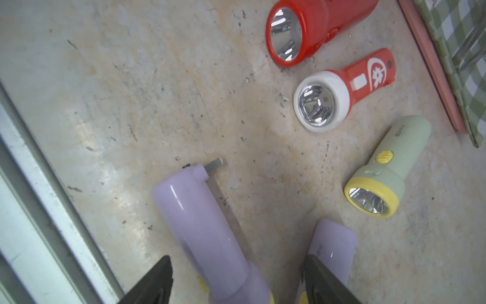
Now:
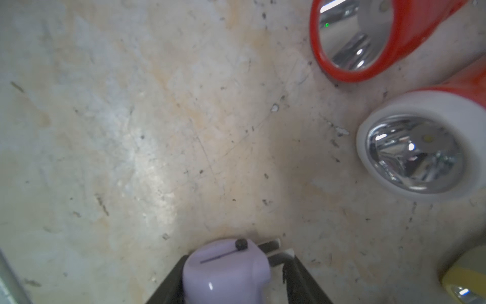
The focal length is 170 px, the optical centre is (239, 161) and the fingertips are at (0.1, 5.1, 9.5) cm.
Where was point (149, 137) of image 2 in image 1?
[167, 89]
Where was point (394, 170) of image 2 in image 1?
[310, 116]
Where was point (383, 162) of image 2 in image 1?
[307, 113]
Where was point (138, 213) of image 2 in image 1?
[158, 141]
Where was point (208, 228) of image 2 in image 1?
[206, 154]
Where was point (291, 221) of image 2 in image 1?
[258, 152]
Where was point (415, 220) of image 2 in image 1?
[328, 155]
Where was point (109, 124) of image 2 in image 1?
[139, 78]
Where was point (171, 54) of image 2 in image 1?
[182, 38]
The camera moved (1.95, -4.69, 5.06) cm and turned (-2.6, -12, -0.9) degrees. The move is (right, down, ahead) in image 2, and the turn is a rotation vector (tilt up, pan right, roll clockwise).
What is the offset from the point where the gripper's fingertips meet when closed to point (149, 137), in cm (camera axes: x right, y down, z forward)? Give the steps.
Same point in image 1: (167, 89)
Lens distortion: small
Without the rotation = (167, 89) rotated by (2.6, 12, 0.9) degrees = (206, 84)
Disparity in x = 206 - 149 = 57 px
Pixels from centre = 206 - 239 = -33 px
Depth = (focal length · move right - pixels from centre · move ahead) / disparity = (170 · 1.95 - (-33) · 5.06) / 57 = (331.5 - (-166.98)) / 57 = 498.48 / 57 = 8.7 cm
Right of the camera = (x - centre x) · depth / focal length = (149 - 239) · 8.7 / 170 = -4.6 cm
Down from the camera = (y - centre y) · depth / focal length = (137 - 161) · 8.7 / 170 = -1.2 cm
Offset = (right, down, depth) - fingertips = (-4.6, -1.2, 8.7) - (0.1, 5.1, 9.5) = (-4.7, -6.3, -0.8) cm
Between the fingers? no
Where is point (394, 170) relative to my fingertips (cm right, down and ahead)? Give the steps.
Same point in image 1: (310, 116)
Lens distortion: small, but non-square pixels can throw off triangulation
Depth by eye ≈ 8.4 cm
Right of the camera = (x - centre x) · depth / focal length = (394 - 239) · 8.4 / 170 = 7.7 cm
Down from the camera = (y - centre y) · depth / focal length = (170 - 161) · 8.4 / 170 = 0.4 cm
Offset = (right, down, depth) - fingertips = (7.7, 0.4, 8.4) - (0.1, 5.1, 9.5) = (7.6, -4.7, -1.1) cm
Between the fingers? no
